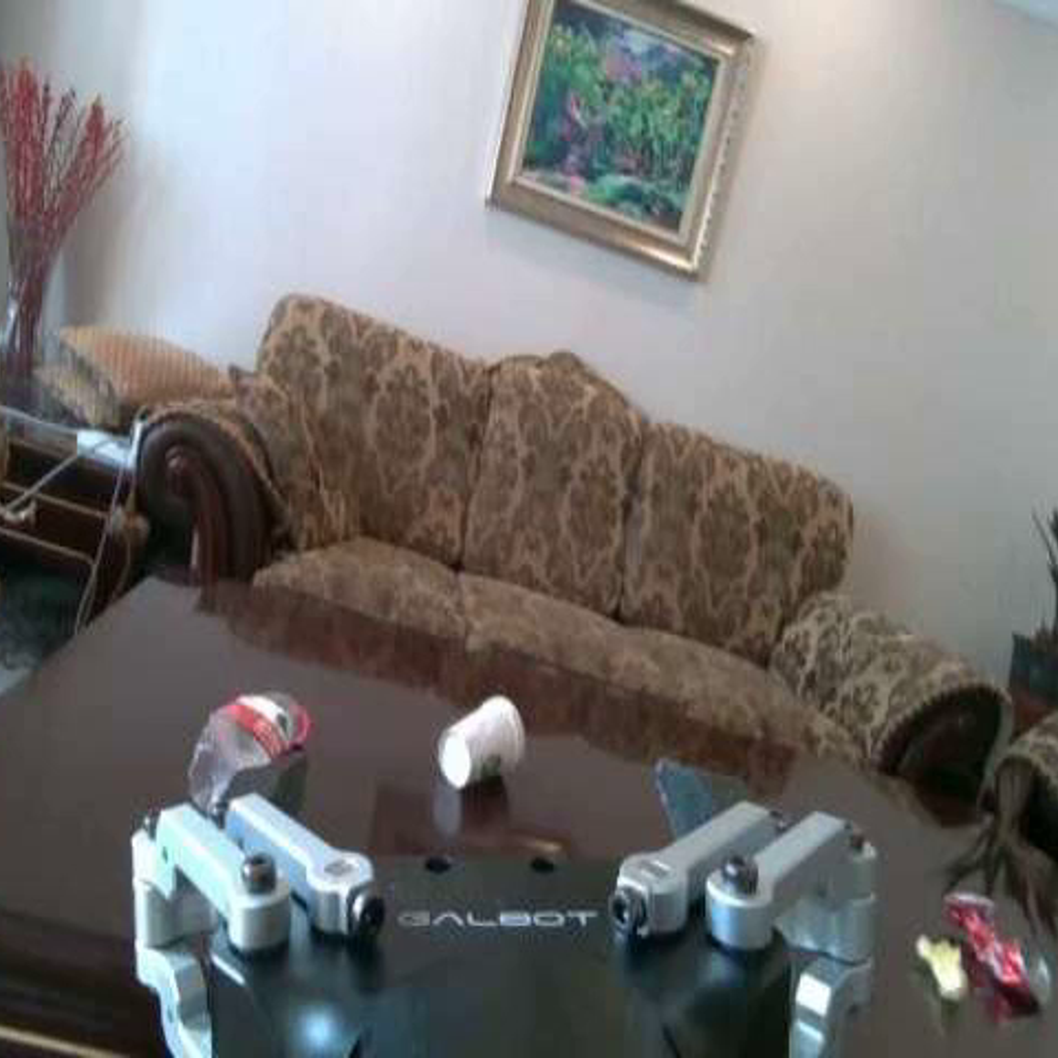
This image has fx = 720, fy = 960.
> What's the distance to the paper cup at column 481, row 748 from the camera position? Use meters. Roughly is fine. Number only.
0.89
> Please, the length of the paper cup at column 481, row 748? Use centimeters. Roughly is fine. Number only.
11
